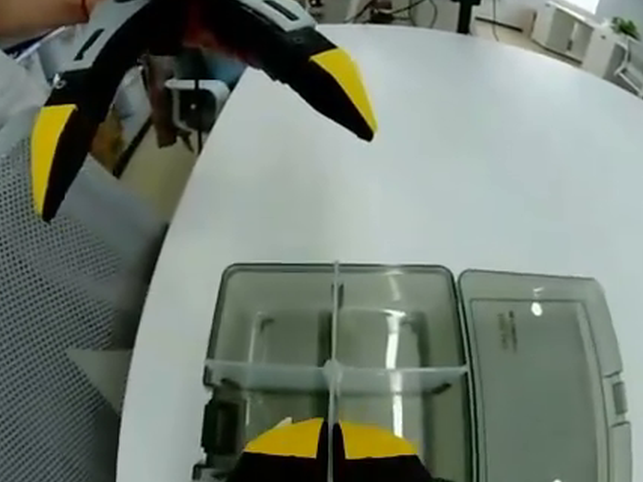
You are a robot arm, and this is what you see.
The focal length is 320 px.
**Question:** I'd like to know how much farther the point at [187, 398] is than the cross divider seen at [405, 377] from where the camera is. (in cm)
**Answer:** 3.7 cm

**Question:** How far is the point at [512, 473] from me, looking through this camera? (in cm)
**Answer:** 10.2 cm

**Question:** Need depth of the point at [333, 205] from the camera. (in cm)
**Answer:** 24.0 cm

**Question:** The point at [530, 252] or the point at [556, 467]: which one is farther away from the camera?
**Answer:** the point at [530, 252]

**Question:** What's the camera depth reading for the point at [481, 47]? (in cm)
**Answer:** 49.9 cm

**Question:** Give me the depth of the point at [551, 413]. (in cm)
**Answer:** 11.8 cm

**Question:** dist the cross divider seen at [405, 377] to the point at [187, 398]? (in cm)
**Answer:** 12.6 cm

